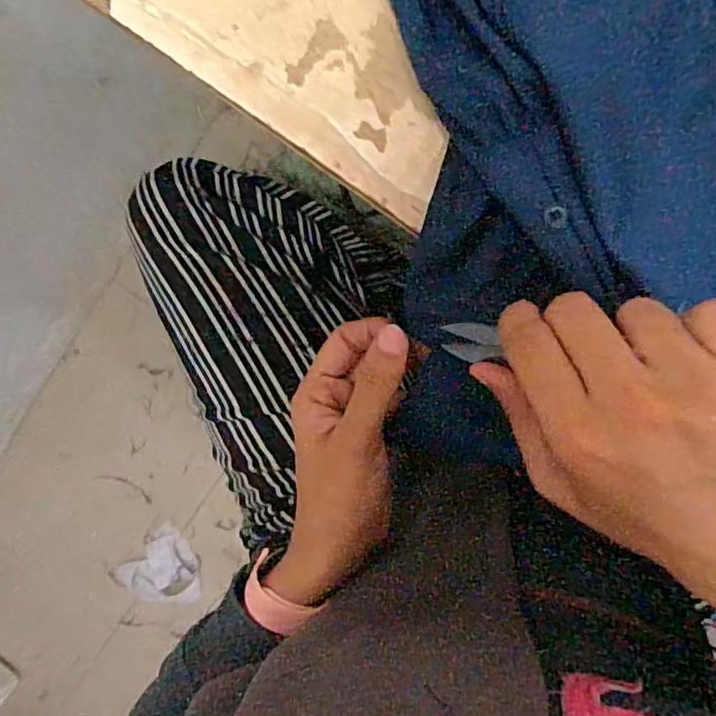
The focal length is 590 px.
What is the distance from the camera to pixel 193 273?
0.526m

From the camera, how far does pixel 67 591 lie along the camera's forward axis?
1.317 meters

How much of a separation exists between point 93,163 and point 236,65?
663mm

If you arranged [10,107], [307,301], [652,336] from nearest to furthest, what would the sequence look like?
[652,336] → [307,301] → [10,107]

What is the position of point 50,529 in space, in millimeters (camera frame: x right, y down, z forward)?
(-646, 360, 1216)

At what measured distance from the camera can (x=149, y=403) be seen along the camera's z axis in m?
1.131

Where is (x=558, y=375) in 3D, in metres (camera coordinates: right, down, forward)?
(0.072, 0.007, 0.217)

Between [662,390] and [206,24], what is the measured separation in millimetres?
297

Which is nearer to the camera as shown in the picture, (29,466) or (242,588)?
(242,588)

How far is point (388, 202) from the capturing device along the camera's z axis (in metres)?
0.327

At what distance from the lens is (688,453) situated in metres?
0.202

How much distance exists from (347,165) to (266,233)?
0.808ft

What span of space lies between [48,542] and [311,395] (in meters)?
1.184

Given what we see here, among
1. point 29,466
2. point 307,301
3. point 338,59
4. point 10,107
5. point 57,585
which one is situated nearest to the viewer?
point 338,59

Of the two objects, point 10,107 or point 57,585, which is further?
point 57,585

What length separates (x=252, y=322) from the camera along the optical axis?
0.516 meters

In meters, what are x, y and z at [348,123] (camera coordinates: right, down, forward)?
(-0.005, -0.126, 0.329)

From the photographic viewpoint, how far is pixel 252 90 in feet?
1.093

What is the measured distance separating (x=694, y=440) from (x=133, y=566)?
3.778 feet

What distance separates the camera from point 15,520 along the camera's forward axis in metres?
1.194

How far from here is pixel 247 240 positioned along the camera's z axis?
1.806 feet

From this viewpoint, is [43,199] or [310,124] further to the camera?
[43,199]

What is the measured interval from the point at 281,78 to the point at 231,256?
22.5 centimetres
